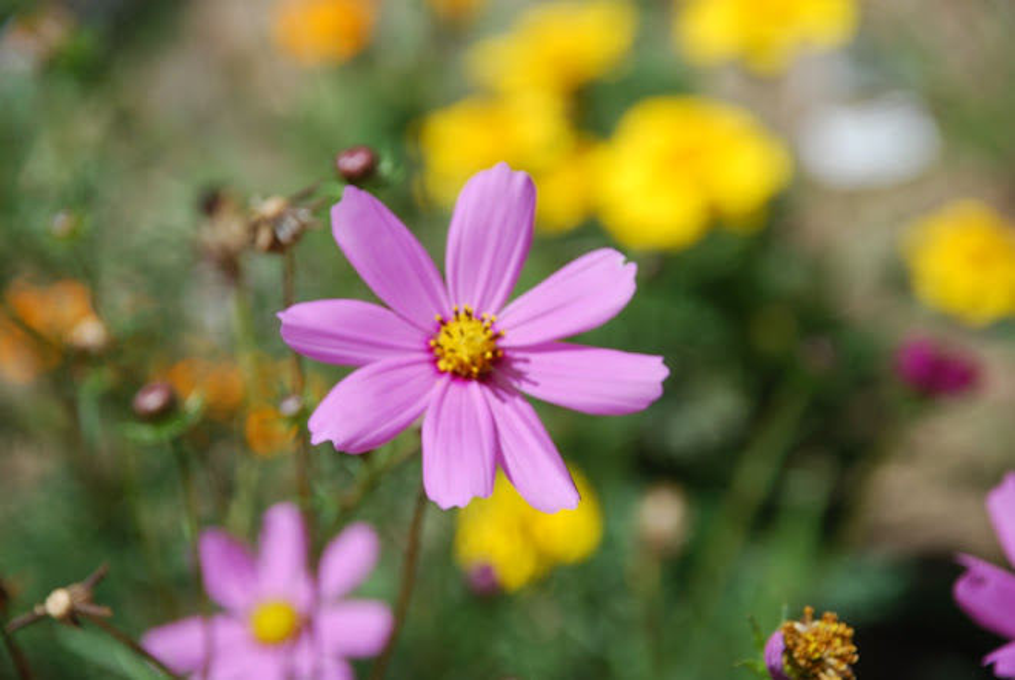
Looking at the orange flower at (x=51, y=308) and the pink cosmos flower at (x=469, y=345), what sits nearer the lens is the pink cosmos flower.
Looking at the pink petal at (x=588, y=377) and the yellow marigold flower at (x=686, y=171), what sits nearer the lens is the pink petal.
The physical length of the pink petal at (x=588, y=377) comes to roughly 1.1 inches.
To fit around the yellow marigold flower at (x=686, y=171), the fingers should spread 2.4 inches.
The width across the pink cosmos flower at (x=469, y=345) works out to 2.7 inches.
